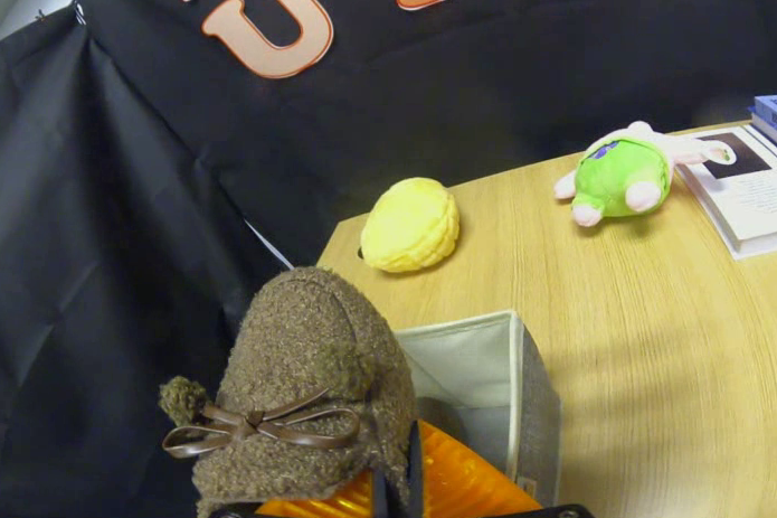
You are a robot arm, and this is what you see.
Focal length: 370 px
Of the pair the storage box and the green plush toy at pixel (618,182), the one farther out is the green plush toy.
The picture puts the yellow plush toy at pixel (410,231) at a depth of 0.521 m.
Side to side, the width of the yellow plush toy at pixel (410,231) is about 0.143 m.
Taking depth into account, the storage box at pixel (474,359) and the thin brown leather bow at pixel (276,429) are 0.176 m apart.
